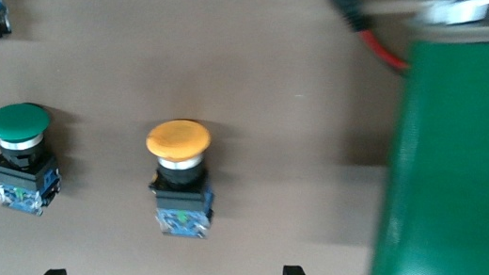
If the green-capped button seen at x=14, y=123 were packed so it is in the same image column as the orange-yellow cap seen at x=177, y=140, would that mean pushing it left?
no
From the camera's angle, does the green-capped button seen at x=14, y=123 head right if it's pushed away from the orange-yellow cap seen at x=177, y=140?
no
